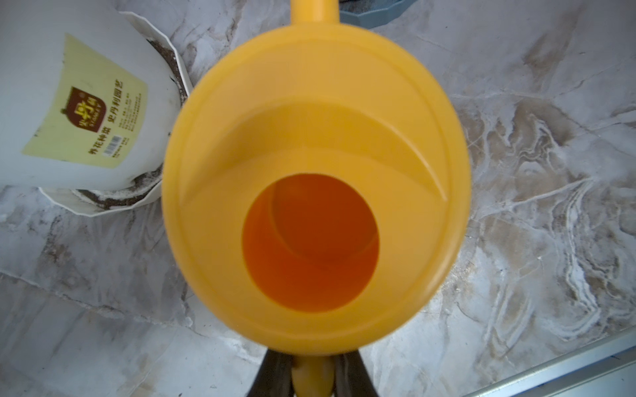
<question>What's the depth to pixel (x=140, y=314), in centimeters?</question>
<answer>20.0 cm</answer>
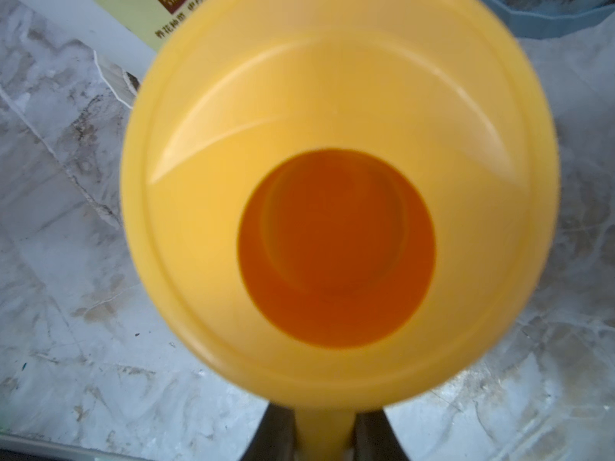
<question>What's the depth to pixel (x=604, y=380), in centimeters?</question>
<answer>13.2 cm</answer>
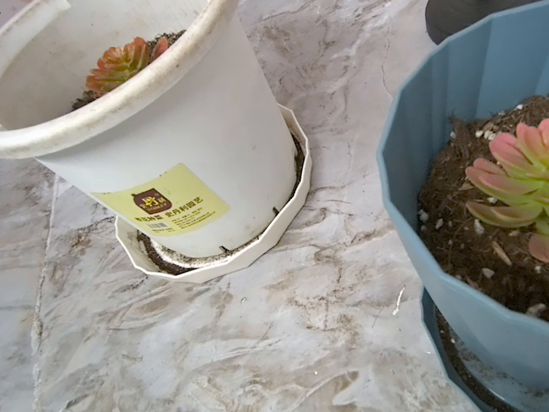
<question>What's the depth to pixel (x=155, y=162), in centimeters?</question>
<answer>22.4 cm</answer>
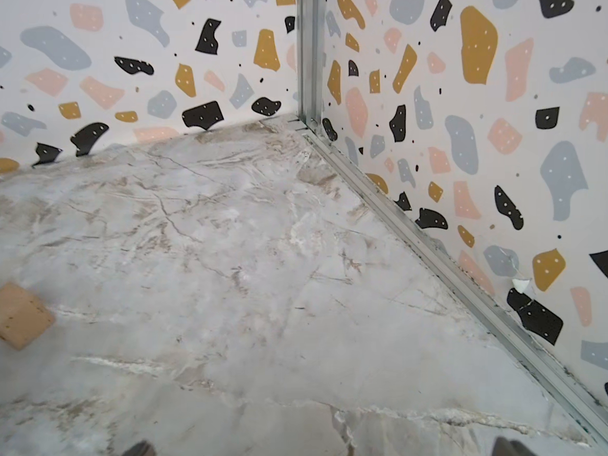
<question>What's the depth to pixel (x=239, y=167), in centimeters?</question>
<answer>45.5 cm</answer>
